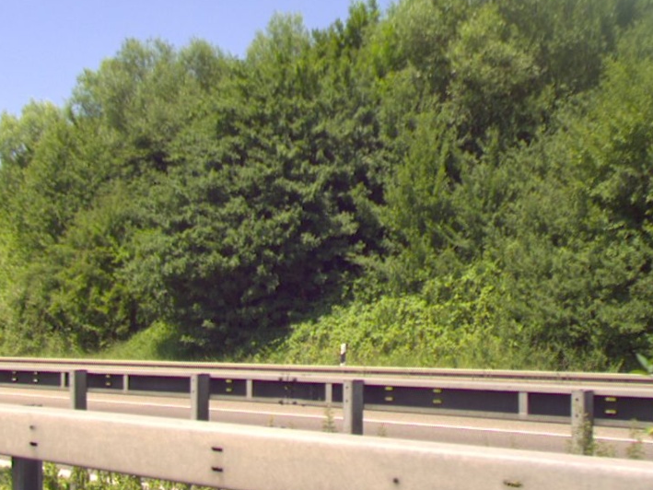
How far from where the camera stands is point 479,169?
29153mm

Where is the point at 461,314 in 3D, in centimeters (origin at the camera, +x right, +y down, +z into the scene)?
(401, 205, 2762)

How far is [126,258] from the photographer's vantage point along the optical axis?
3790 cm

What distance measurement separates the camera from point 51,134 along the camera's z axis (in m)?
47.0

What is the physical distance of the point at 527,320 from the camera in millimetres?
25320

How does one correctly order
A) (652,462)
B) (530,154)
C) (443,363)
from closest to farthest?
(652,462), (443,363), (530,154)

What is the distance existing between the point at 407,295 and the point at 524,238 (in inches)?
169

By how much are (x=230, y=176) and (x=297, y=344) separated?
6.18 m

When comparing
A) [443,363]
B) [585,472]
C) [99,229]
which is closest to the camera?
[585,472]

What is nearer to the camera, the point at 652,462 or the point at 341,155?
the point at 652,462

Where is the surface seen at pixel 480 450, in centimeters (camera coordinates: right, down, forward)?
(199, 260, 1191)

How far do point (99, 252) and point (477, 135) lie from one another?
16147 mm

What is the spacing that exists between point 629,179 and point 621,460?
1379cm

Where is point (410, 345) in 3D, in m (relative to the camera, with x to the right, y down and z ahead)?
(2.55, 3.03, 28.19)

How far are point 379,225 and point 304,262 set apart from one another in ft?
9.97

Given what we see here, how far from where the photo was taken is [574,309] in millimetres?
23970

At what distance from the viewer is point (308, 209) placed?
105 ft

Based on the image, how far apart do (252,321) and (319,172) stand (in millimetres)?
5418

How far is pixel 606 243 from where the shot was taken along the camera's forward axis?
24334mm

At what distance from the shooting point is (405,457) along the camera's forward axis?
37.3ft

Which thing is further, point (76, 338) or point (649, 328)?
point (76, 338)

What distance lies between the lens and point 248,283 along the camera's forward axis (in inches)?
1242

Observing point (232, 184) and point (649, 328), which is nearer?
point (649, 328)
